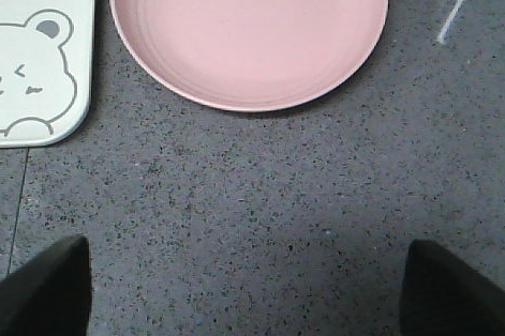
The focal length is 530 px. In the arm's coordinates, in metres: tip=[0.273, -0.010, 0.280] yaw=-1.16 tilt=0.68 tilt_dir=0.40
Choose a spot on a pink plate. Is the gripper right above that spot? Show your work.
Pink plate: pixel (250, 6)
Where the gripper would land: (242, 303)
Gap right in the picture ≈ 0.003 m
Gap up in the picture ≈ 0.215 m
Picture right, in the arm's axes = (cos(yaw), sin(yaw)) = (cos(-1.16), sin(-1.16)) = (0.399, -0.917)
Picture up, in the arm's axes = (-sin(yaw), cos(yaw)) = (0.917, 0.399)
Move = gap right × picture right + gap up × picture up = 0.003 × (0.399, -0.917) + 0.215 × (0.917, 0.399) = (0.198, 0.083) m
Goal = tip + move = (0.273, -0.010) + (0.198, 0.083) = (0.471, 0.073) m
Distance to move = √(0.198² + 0.083²) = 0.215 m
Lined up (within 0.02 m)? 0.215 ≥ 0.02, so no
